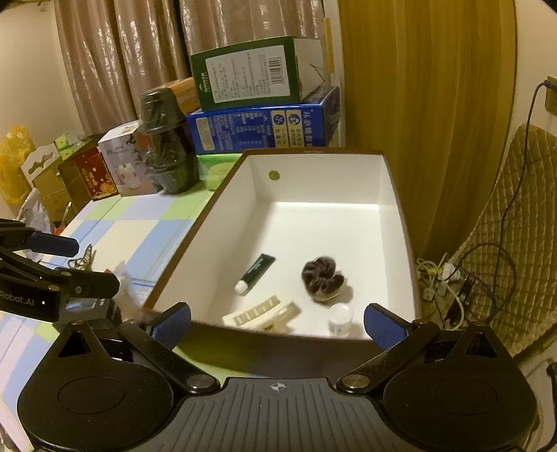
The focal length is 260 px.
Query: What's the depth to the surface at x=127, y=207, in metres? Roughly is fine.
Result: ~0.62 metres
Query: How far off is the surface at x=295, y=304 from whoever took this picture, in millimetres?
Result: ~342 millimetres
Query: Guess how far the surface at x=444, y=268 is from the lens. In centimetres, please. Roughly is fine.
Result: ~68 centimetres
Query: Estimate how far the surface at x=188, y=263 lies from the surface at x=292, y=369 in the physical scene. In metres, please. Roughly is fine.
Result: ~0.17 metres
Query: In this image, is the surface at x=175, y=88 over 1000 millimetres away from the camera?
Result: no
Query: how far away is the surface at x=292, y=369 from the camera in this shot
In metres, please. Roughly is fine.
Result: ~0.23 metres
